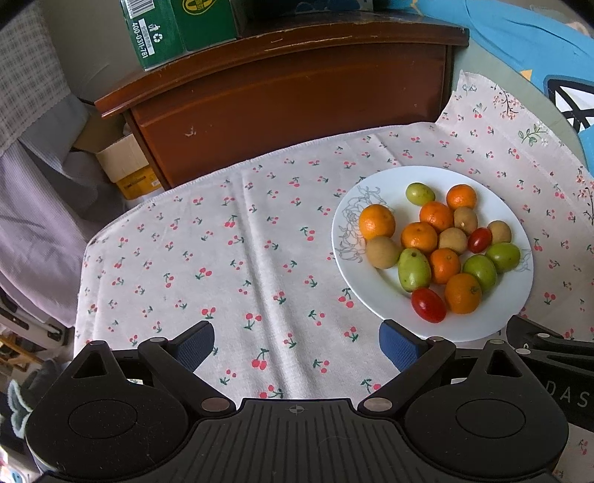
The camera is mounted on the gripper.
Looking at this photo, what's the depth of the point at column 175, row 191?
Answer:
13.2 inches
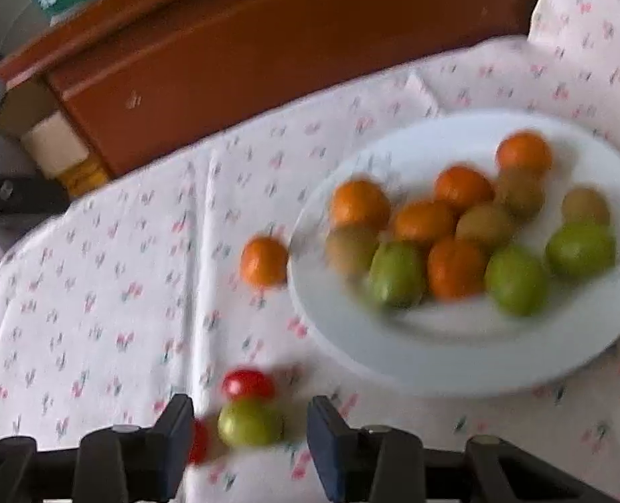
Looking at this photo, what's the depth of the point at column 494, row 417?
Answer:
7.4 inches
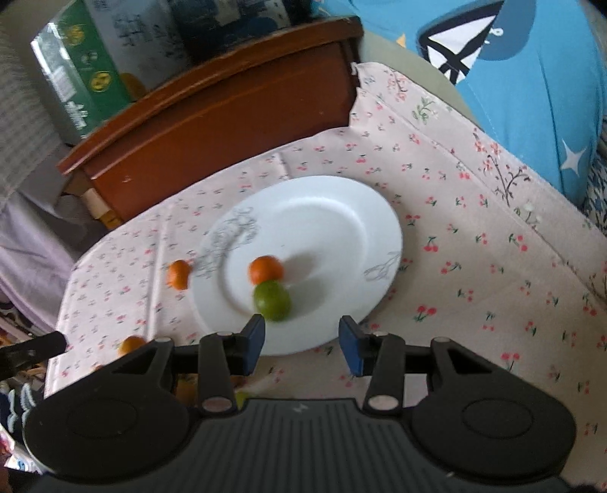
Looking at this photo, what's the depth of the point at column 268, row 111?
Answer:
13.9 inches
